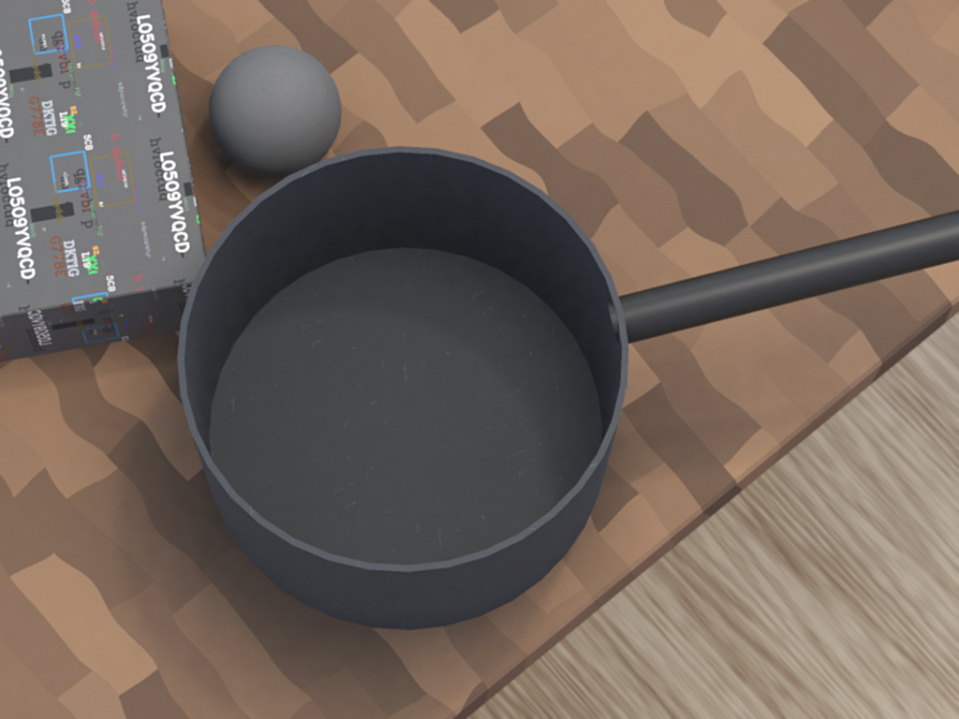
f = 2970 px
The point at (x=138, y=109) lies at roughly 1.4 m from the camera.
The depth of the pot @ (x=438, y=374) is 1.4 m.
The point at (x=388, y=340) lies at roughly 1.4 m from the camera.
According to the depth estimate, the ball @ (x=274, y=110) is 1.4 m from the camera.
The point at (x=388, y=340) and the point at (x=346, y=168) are 0.1 m apart.
